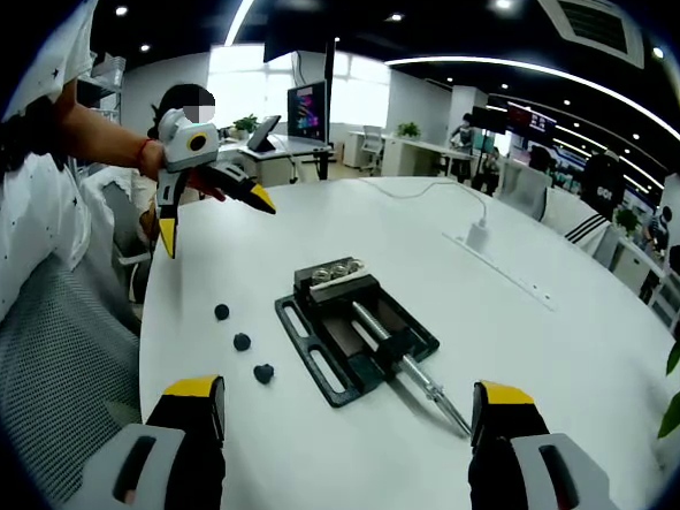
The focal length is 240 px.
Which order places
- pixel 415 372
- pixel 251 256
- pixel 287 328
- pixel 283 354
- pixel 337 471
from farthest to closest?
1. pixel 251 256
2. pixel 287 328
3. pixel 283 354
4. pixel 415 372
5. pixel 337 471

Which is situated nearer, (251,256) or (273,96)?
(251,256)

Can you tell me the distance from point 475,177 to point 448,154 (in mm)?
668

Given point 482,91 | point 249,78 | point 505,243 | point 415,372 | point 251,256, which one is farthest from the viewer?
point 482,91

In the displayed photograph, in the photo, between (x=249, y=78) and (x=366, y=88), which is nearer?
(x=249, y=78)

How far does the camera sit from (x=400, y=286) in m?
0.338

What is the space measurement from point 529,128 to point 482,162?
1.406m

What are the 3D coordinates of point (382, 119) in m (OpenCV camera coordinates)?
(0.881, -2.851, 4.498)

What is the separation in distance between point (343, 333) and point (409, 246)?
264mm

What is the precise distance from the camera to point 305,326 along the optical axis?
0.851 ft

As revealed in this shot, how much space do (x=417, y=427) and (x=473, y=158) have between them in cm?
383.3

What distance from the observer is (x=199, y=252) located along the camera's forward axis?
37.8cm

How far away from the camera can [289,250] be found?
40.0 centimetres

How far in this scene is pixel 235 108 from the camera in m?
3.403

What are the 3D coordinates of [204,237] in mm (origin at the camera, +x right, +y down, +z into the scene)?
(-265, -36, 424)

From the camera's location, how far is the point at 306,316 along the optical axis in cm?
26.3

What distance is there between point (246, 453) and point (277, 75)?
4.813 m

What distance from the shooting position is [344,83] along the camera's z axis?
384.7 cm

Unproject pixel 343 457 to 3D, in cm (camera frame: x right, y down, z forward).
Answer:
(0.2, 15.7, 14.2)

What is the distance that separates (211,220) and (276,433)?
46.7 centimetres

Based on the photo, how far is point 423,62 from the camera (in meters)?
3.513

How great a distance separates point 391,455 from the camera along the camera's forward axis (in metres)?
0.144

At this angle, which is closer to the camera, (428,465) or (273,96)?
(428,465)
